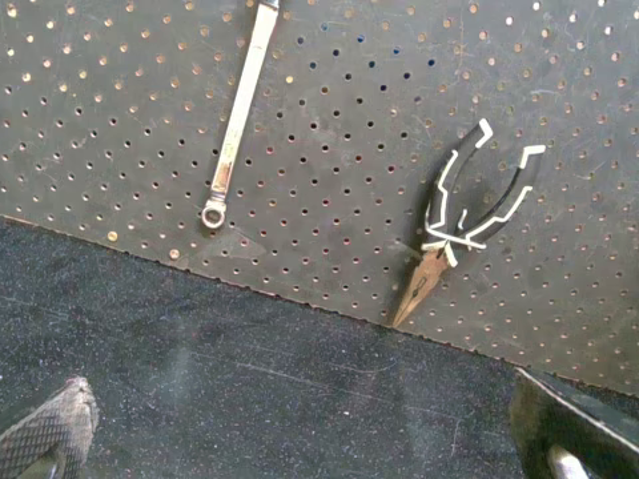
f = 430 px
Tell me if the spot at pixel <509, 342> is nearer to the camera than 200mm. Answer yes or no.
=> No.
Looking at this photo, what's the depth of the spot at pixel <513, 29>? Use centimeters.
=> Roughly 29.8cm.
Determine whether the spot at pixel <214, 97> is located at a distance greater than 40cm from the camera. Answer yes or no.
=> No.
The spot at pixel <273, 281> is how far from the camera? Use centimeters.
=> Roughly 36.4cm.
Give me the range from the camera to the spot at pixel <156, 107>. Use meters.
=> Roughly 0.310m.
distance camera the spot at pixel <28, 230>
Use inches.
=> Roughly 13.2in.
